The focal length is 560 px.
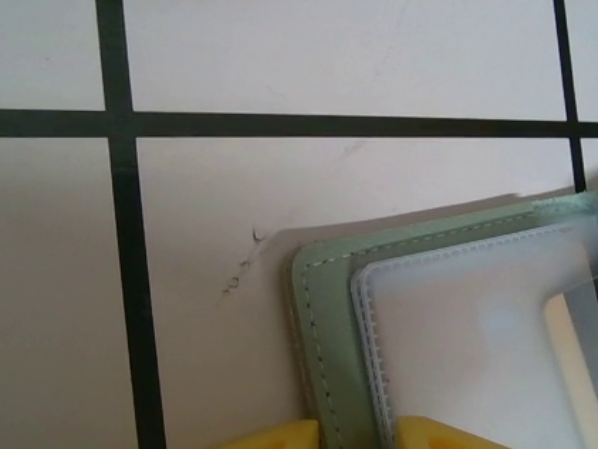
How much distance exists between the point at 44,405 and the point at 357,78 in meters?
0.074

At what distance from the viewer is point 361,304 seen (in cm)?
9.8

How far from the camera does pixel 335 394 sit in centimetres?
9.4

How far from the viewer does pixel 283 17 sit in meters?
0.099

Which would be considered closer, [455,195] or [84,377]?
[84,377]

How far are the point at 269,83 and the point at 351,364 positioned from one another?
1.97 inches

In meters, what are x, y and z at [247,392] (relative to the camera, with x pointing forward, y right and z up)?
(0.091, -0.008, -0.027)

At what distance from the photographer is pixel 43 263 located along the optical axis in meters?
0.081

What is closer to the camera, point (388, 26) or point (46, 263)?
point (46, 263)

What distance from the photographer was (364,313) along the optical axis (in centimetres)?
9.7

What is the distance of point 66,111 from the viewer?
3.32 inches

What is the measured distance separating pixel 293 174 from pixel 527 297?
0.055 metres

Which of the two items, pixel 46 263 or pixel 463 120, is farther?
pixel 463 120

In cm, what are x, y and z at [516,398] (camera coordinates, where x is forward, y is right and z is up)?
(10.6, 4.3, -3.4)

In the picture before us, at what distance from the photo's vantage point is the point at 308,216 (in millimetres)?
98

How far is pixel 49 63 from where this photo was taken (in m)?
0.084

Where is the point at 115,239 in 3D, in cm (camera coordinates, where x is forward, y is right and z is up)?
(8.5, -2.7, -0.2)

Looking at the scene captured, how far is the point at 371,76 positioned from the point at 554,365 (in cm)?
6.9

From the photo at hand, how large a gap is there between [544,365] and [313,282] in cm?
5.3

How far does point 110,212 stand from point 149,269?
0.010 meters

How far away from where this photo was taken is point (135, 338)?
0.279 ft
